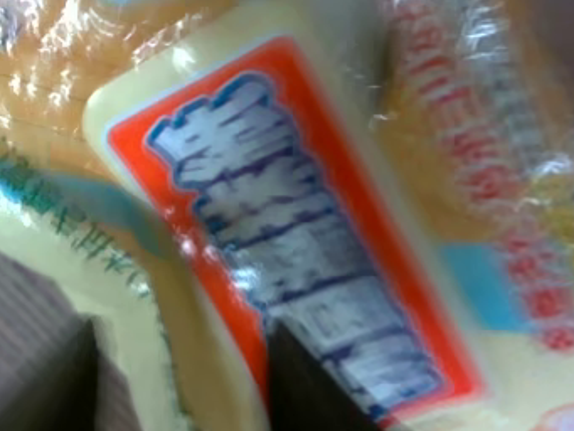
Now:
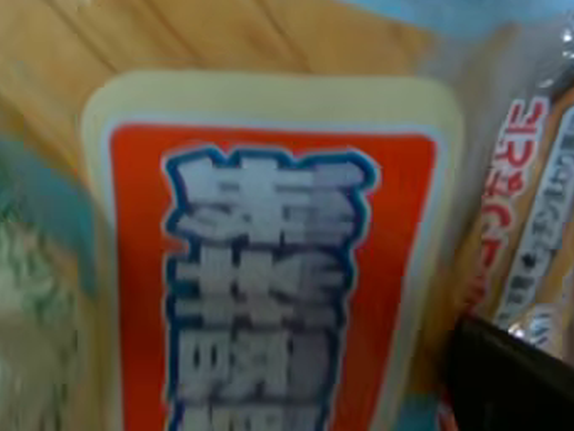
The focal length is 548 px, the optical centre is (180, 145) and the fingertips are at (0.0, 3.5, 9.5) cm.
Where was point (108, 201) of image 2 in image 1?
[132, 183]
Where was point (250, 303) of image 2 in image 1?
[263, 213]
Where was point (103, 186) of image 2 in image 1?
[123, 174]
